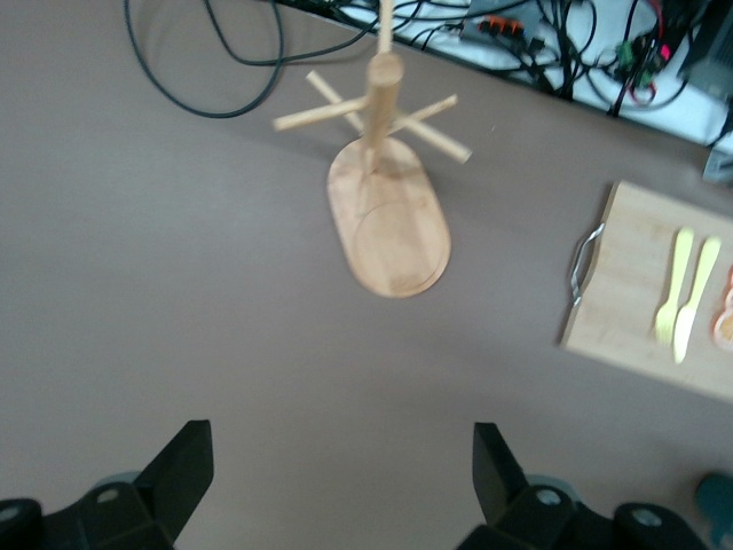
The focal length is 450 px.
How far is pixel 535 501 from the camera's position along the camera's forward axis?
104 mm

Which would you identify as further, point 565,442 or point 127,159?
point 565,442

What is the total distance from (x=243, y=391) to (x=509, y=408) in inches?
14.41

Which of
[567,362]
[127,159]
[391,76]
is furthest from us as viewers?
[567,362]

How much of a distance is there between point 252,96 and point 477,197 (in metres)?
0.331

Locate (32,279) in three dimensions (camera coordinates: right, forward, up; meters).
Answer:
(-0.444, 0.578, 0.001)

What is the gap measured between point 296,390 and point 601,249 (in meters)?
0.458

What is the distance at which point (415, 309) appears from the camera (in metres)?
0.607

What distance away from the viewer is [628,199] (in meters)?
0.601

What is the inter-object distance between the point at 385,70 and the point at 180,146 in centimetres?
38.1

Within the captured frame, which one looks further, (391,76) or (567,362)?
(567,362)

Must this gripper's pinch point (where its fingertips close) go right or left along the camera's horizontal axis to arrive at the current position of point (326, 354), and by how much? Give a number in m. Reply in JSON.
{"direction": "left", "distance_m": 0.048}

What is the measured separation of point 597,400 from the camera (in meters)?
0.623

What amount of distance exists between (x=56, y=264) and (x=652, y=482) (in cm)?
87.6

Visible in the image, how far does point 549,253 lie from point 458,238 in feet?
0.424

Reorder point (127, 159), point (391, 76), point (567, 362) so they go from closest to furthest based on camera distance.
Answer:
point (391, 76) < point (127, 159) < point (567, 362)

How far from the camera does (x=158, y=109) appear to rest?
0.583 m

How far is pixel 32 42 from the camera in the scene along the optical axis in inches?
22.51

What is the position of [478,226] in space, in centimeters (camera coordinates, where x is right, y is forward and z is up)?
(14.8, 60.8, 7.4)

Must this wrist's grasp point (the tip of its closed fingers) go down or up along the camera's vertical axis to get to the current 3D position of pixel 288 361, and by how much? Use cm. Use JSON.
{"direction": "down", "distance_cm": 4.8}

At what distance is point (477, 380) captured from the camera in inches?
24.16

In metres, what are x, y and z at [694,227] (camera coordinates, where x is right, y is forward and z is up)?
(0.447, 0.606, 0.072)

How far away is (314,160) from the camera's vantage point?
595 mm

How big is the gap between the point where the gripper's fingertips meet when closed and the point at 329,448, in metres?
0.474

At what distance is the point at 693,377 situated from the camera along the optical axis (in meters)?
0.615

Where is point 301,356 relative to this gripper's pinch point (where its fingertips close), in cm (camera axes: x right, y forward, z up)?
(-8.2, 43.6, -4.2)
